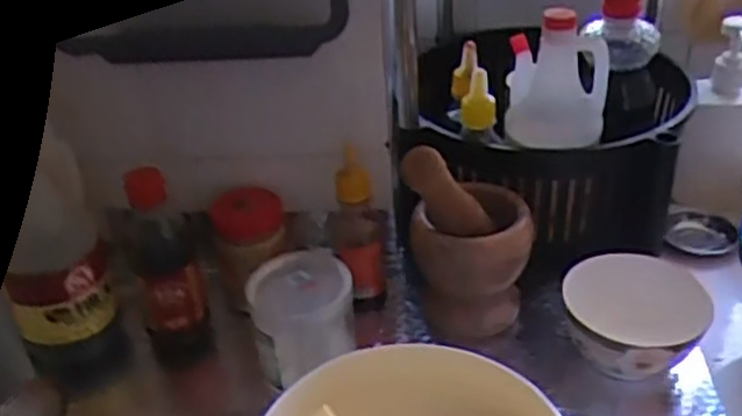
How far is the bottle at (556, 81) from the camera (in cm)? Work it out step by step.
Edge pixels: (557, 7), (557, 149)
Real span ≈ 12.6 cm
Span in the image = 149 - 7 = 142 px
Focal length ≈ 780 px
Depth = focal length × real span / span in the image = 780 × 12.6 / 142 = 69.2 cm
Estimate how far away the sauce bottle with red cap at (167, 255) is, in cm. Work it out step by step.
Edge pixels: (137, 167), (189, 364)
Real span ≈ 18.0 cm
Span in the image = √((189 - 137)² + (364 - 167)²) = 204 px
Depth = focal length × real span / span in the image = 780 × 18.0 / 204 = 68.8 cm
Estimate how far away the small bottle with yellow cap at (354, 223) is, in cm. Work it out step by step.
Edge pixels: (354, 146), (357, 300)
Real span ≈ 14.2 cm
Span in the image = √((357 - 354)² + (300 - 146)²) = 154 px
Depth = focal length × real span / span in the image = 780 × 14.2 / 154 = 71.9 cm
